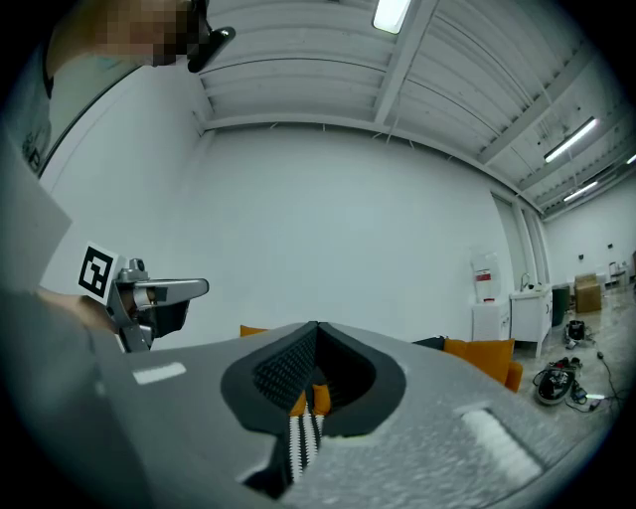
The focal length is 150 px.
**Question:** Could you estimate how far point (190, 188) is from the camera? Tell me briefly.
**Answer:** The depth is 106.3 cm.

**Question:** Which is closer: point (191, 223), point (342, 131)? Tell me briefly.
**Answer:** Point (191, 223) is the nearer one.

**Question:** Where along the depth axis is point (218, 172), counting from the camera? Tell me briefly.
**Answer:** I'd say 113.3 cm.

